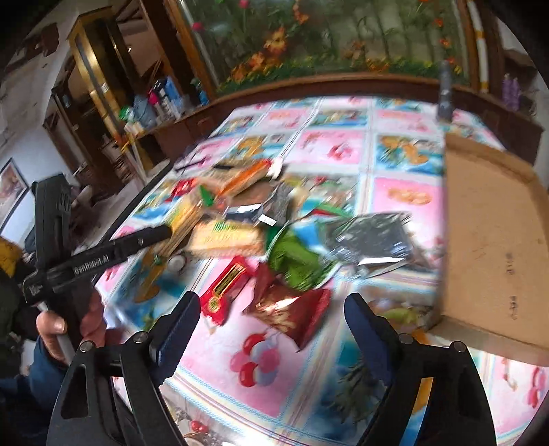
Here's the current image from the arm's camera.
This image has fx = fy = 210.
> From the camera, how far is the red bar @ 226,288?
7.2 in
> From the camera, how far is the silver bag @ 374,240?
6.8 in
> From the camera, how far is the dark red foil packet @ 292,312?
5.6 in
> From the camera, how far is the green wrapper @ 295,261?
7.2 in
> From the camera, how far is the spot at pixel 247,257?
7.9 in
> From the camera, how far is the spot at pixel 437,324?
4.1 in
